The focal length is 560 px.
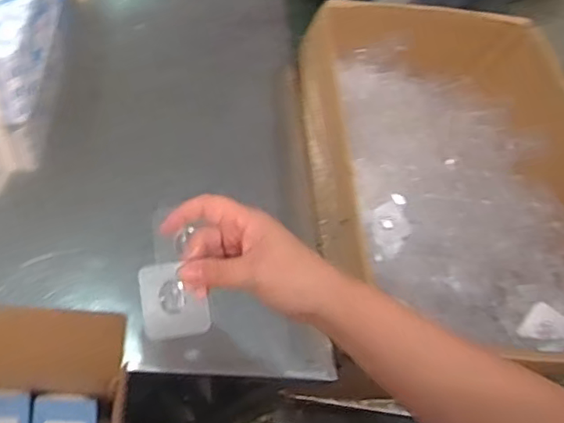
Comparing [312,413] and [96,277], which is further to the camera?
[312,413]

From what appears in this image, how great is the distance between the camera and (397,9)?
1.01 m

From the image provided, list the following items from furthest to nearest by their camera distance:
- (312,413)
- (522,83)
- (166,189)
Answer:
(312,413) → (522,83) → (166,189)

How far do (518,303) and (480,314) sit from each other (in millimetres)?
51

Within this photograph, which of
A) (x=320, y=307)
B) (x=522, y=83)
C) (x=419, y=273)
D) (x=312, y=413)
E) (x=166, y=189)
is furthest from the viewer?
(x=312, y=413)

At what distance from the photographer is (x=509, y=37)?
1000 mm

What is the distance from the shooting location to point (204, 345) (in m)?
0.73

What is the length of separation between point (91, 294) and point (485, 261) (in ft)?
1.93

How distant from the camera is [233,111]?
0.94 metres

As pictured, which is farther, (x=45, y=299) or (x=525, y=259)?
(x=525, y=259)

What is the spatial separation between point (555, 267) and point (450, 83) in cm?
34.7

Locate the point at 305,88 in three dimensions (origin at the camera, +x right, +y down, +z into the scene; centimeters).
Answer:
(3.5, -20.8, 95.0)

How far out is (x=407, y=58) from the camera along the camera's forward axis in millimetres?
1063

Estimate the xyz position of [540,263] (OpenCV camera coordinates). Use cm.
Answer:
(35.2, 6.4, 92.8)

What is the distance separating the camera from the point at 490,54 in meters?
1.03

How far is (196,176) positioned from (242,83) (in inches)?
7.91

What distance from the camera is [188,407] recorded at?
1.45 meters

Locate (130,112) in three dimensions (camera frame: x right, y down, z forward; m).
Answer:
(-0.252, -0.164, 0.889)

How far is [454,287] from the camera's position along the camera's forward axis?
951mm

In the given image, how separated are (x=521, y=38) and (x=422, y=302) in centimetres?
45.6

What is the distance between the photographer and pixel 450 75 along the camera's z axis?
1065 mm

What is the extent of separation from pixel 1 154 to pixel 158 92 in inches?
11.05

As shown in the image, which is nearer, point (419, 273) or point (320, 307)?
point (320, 307)
